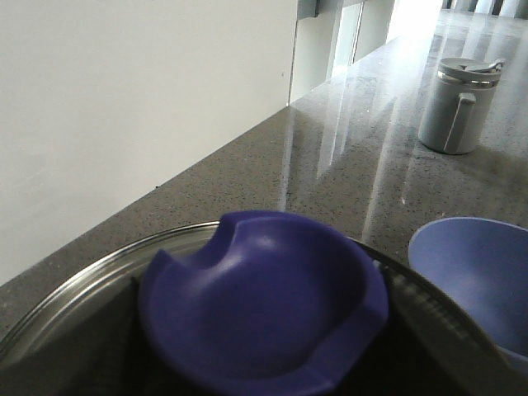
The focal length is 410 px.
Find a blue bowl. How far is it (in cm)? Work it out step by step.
Position in the image: (272, 311)
Edge pixels: (139, 303), (387, 303)
Size in pixels = 387 - 139 = 248 px
Actual size ≈ 5.8 cm
Depth = focal length * actual size / size in pixels = 410 * 5.8 / 248 = 9.6 cm
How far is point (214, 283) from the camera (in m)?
0.10
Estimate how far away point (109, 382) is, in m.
0.09
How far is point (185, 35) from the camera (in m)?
0.43
